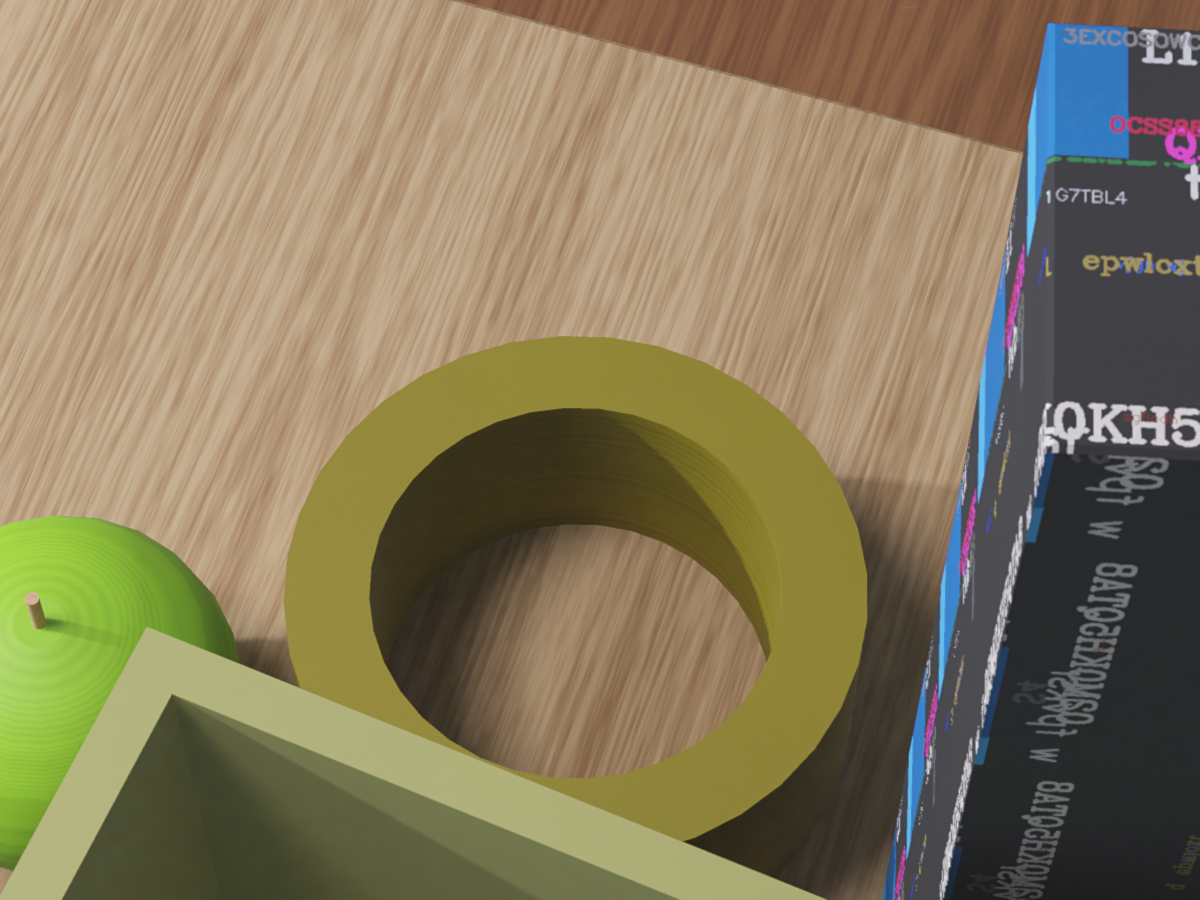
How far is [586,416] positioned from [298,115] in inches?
4.89

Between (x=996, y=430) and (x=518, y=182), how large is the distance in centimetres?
29.9

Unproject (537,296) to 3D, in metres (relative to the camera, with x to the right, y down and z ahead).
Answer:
(-0.013, -0.032, 0.759)

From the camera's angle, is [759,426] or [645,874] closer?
[645,874]

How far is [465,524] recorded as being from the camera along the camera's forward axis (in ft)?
2.356

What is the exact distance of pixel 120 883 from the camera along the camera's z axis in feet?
1.767

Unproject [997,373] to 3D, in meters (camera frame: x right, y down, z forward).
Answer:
(0.053, -0.010, 0.490)

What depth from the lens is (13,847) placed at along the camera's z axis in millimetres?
661

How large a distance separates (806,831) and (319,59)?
207mm

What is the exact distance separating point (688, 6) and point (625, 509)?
1.141 meters

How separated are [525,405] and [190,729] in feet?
0.551

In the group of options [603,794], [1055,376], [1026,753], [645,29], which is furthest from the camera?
[645,29]

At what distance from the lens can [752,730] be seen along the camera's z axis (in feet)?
2.163

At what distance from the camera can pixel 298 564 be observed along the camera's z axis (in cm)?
67.5

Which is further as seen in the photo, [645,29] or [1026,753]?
[645,29]

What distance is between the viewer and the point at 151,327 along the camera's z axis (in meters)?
0.755

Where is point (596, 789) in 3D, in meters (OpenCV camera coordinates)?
(-0.001, 0.061, 0.654)

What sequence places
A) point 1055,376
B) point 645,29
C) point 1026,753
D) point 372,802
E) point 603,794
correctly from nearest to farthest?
point 1055,376 < point 1026,753 < point 372,802 < point 603,794 < point 645,29

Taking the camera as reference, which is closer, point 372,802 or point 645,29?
point 372,802

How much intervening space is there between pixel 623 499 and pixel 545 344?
0.041 metres

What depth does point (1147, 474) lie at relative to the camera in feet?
1.372

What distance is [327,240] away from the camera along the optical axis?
2.510ft

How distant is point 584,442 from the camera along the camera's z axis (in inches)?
27.67
